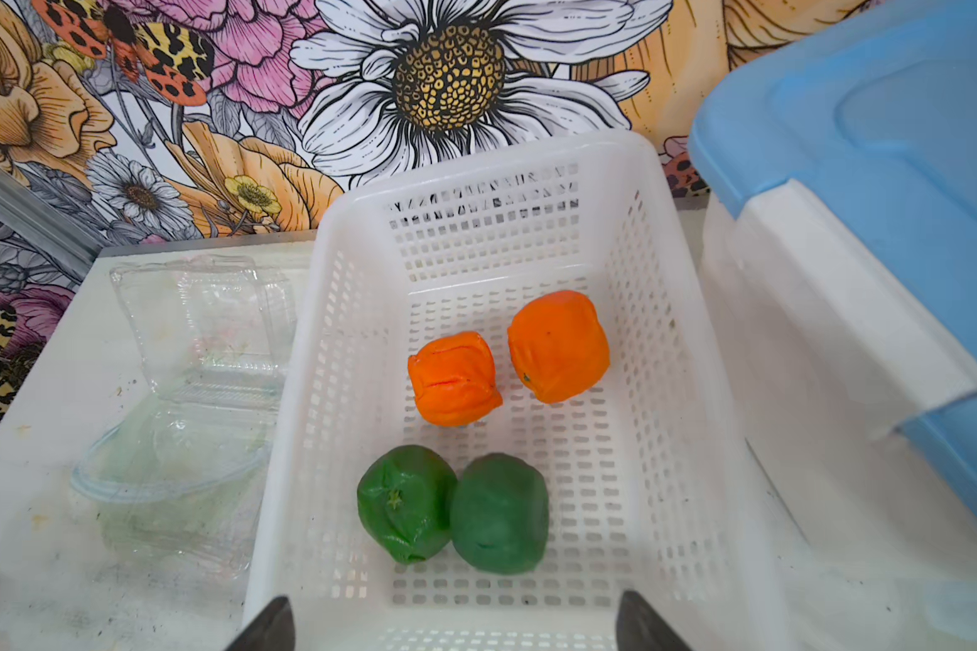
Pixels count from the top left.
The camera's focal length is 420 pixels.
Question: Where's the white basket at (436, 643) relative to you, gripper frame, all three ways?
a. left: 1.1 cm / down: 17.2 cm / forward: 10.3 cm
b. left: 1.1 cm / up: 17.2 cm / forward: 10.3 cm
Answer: a. left: 1.1 cm / down: 17.2 cm / forward: 10.3 cm

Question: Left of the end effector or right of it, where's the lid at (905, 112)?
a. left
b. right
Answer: b. right

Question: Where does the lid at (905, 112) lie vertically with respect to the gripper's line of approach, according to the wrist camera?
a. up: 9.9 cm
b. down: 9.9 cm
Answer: a. up: 9.9 cm

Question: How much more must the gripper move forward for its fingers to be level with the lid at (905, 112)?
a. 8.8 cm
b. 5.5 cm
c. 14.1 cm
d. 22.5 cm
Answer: c. 14.1 cm

